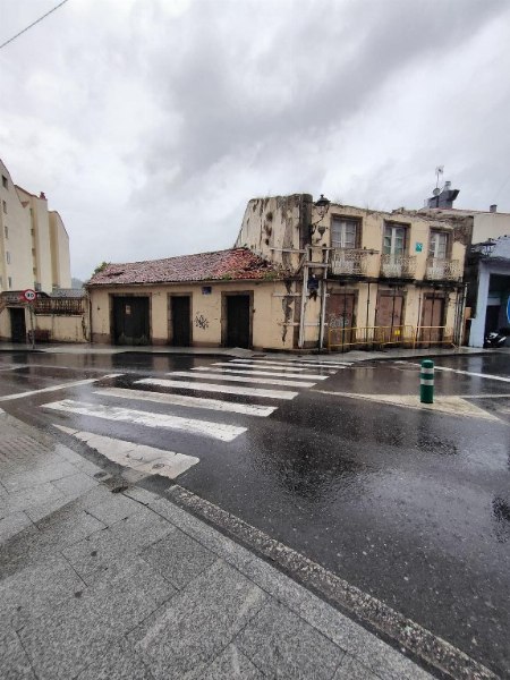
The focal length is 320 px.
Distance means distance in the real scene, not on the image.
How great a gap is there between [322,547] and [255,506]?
2.67 ft

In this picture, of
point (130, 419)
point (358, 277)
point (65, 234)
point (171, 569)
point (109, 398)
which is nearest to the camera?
point (171, 569)

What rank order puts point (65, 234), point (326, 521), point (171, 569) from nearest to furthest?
point (171, 569)
point (326, 521)
point (65, 234)

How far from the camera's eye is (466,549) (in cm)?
269

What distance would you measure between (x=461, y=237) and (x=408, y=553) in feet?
63.0

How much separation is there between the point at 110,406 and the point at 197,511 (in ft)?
14.2

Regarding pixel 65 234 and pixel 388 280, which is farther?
pixel 65 234

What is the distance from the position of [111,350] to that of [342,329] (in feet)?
37.7

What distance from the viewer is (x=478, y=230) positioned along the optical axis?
22641 millimetres

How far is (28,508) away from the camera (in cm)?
314

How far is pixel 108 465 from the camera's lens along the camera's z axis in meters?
4.07

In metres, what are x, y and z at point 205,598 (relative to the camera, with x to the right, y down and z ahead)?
(-0.33, 1.72, 2.12)

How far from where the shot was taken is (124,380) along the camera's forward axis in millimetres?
9273

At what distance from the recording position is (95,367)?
452 inches

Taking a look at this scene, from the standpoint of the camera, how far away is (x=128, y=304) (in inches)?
731

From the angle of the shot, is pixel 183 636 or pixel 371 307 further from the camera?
pixel 371 307

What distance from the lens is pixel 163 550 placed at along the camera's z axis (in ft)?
8.39

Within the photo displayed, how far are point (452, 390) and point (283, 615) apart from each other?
8.11 m

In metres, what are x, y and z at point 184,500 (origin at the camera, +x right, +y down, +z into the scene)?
(-0.73, 1.66, 3.30)

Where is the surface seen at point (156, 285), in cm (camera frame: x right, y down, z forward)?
(-538, -302, 1747)

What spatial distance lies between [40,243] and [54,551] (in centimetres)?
4728

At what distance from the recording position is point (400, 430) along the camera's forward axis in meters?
5.39

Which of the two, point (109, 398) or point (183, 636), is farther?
point (109, 398)
